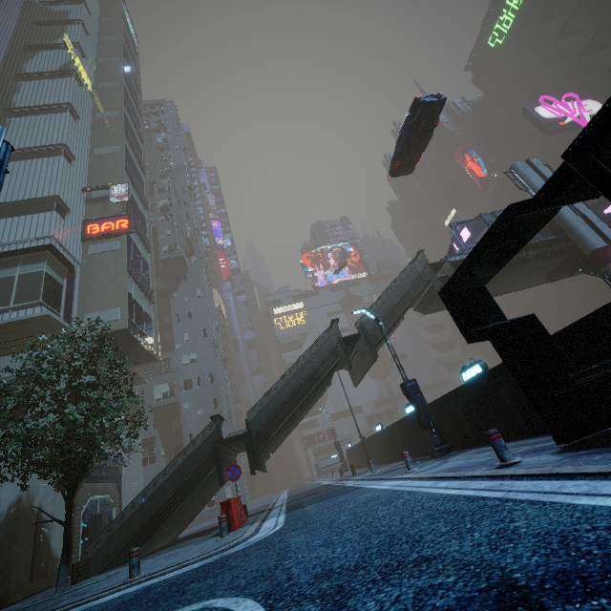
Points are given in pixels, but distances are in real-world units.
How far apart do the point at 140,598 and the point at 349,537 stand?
11.9ft

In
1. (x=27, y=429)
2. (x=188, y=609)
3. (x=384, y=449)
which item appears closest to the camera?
(x=188, y=609)

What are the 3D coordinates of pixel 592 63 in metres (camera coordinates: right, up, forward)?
(47.28, 39.88, 50.34)

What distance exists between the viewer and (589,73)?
51000 mm

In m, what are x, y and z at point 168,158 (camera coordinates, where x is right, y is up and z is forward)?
(-24.69, 26.58, 55.06)

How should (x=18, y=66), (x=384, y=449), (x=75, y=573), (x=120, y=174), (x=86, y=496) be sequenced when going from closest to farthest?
(x=75, y=573)
(x=86, y=496)
(x=384, y=449)
(x=120, y=174)
(x=18, y=66)

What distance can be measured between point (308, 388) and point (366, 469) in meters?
12.4

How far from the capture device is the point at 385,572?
2.61 meters

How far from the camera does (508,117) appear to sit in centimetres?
7594

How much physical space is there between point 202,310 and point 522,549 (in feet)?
133

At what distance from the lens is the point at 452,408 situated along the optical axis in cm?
1152

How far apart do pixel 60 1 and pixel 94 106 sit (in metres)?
19.3

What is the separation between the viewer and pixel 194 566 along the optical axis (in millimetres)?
6098

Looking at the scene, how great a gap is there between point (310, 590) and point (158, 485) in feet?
40.5

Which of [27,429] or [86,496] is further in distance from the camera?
[86,496]

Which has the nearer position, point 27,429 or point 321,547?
point 321,547

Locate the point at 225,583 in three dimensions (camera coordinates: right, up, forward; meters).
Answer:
(-1.04, -3.64, 3.99)

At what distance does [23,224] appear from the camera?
766 inches

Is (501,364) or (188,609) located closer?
(188,609)

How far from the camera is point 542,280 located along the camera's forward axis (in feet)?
75.1

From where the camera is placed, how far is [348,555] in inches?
135

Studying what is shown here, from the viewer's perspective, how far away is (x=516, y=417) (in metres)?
8.55

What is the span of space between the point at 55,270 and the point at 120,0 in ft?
170
